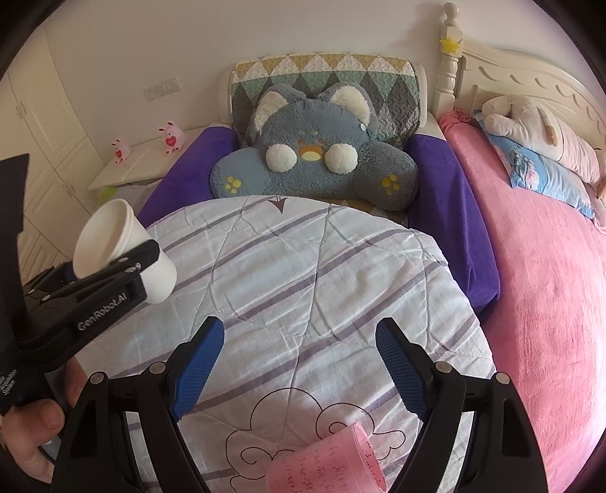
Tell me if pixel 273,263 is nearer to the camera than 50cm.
Yes
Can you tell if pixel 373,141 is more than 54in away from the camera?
No
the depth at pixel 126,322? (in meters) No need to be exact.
The camera is 0.22m from pixel 126,322.
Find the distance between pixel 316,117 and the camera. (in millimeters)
That's 584mm.
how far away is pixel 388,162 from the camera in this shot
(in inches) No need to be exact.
It's 22in away.
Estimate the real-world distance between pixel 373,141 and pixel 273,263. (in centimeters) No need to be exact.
Just about 58cm.
